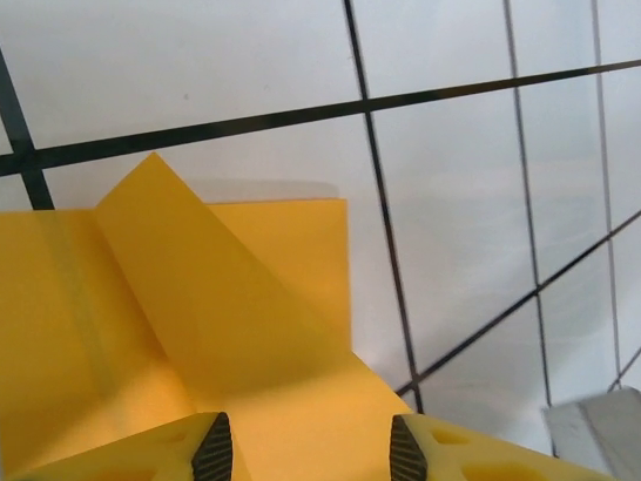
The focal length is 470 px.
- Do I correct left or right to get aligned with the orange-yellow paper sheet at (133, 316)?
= left
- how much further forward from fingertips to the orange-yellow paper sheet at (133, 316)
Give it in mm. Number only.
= 21
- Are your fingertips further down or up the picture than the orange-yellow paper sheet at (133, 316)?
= down
